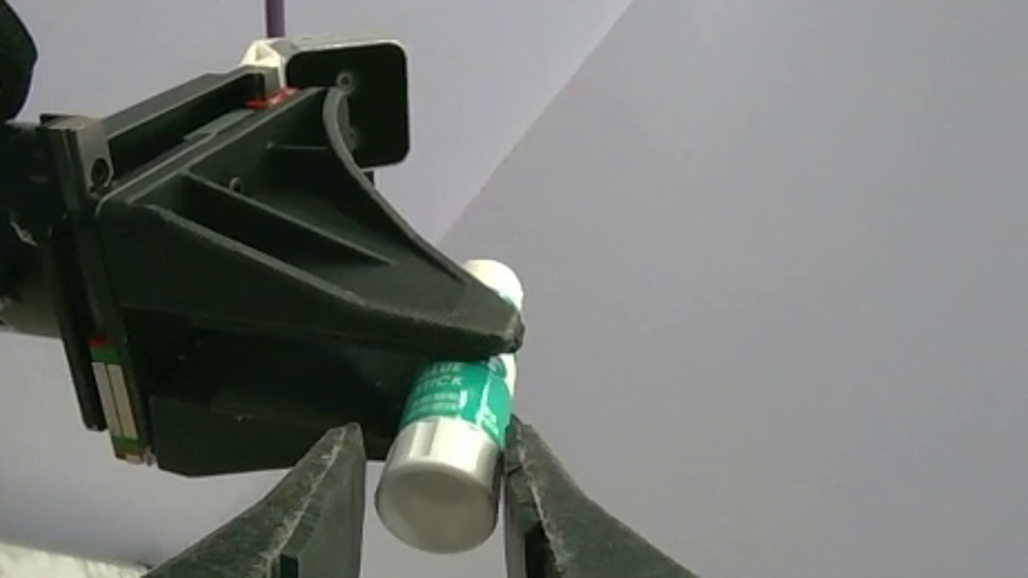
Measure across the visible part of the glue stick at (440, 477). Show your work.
Real size ≈ 3.4 cm
Edge pixels: (431, 549), (456, 362)
Size in the image = √((456 − 431)² + (549 − 362)²) = 189 px
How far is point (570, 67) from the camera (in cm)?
87.6
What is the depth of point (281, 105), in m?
0.23
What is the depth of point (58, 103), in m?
0.64
